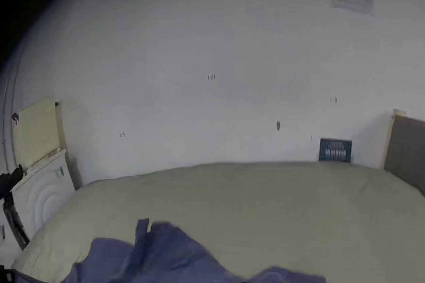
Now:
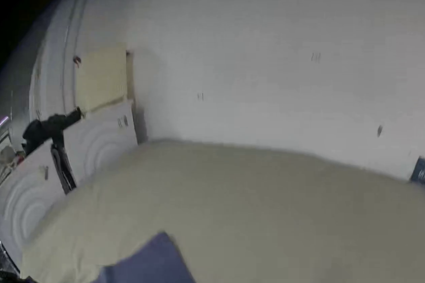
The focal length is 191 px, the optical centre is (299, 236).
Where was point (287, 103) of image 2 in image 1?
[194, 122]
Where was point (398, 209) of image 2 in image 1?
[305, 185]
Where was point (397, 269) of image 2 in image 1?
[298, 226]
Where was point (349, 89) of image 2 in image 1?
[244, 96]
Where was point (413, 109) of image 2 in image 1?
[304, 96]
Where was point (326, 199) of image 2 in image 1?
[234, 193]
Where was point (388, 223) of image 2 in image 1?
[292, 197]
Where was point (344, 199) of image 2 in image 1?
[251, 189]
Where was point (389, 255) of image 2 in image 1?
[290, 218]
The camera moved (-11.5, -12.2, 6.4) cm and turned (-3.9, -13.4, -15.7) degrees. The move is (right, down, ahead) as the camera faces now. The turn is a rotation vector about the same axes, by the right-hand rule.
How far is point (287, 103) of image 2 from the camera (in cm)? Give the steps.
In image 1: (194, 122)
Lens distortion: too large to triangulate
Depth by eye ≈ 76.9 cm
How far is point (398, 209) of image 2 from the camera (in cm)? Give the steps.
In image 1: (305, 185)
Lens distortion: too large to triangulate
Depth by eye ≈ 66.7 cm
